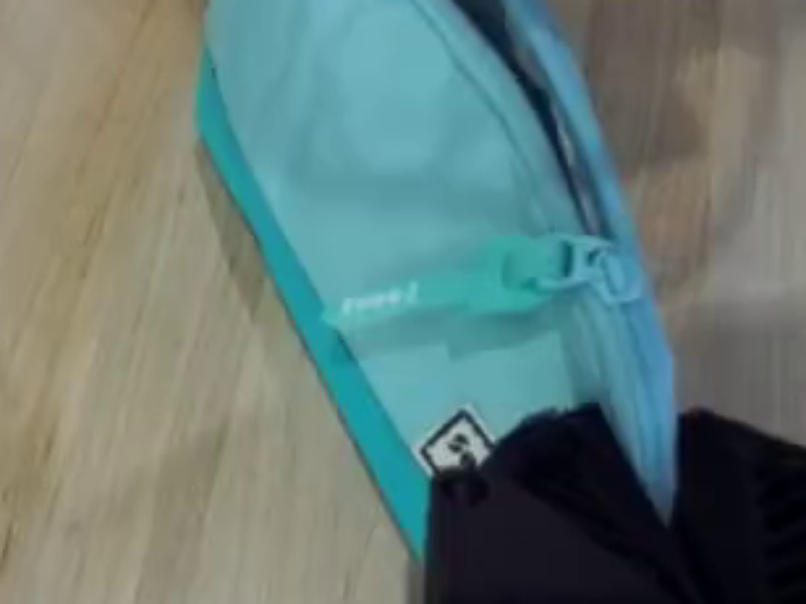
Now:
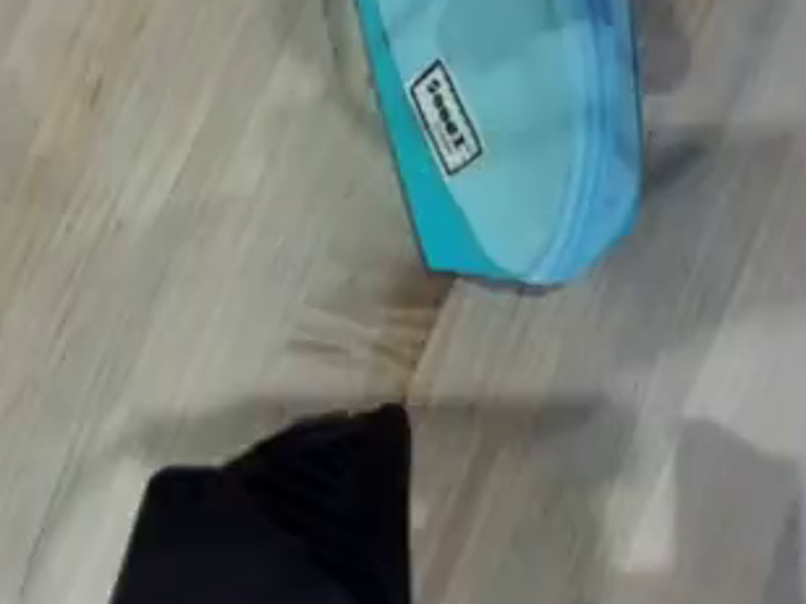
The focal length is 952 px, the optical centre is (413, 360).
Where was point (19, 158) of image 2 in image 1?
out of view
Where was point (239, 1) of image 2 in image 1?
[163, 390]
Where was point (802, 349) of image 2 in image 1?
out of view
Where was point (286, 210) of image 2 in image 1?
out of view
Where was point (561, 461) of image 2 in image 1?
out of view
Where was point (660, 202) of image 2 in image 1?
hidden
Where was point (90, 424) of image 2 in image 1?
out of view
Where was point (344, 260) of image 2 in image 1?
out of view
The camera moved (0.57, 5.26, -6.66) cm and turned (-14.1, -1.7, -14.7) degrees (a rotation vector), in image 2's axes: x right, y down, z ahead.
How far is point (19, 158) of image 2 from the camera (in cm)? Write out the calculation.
Same point in image 1: out of view, so can't triangulate
Estimated depth ≈ 34.1 cm
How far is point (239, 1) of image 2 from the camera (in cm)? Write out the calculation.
Same point in image 1: (163, 390)
Lens distortion: small
With the camera's turn undone = (163, 390) rotated by (14.1, 1.7, 14.7) degrees = (217, 92)
Shift in y = 92 - 1 = 91 px
Pixels from centre = 92 - 360 = -268 px
Depth = (focal length * move down - pixels from centre * move ahead) / shift = (952 * 5.26 - (-268) * (-6.66)) / 91 = (5007.52 - 1784.88) / 91 = 3222.64 / 91 = 35.4 cm
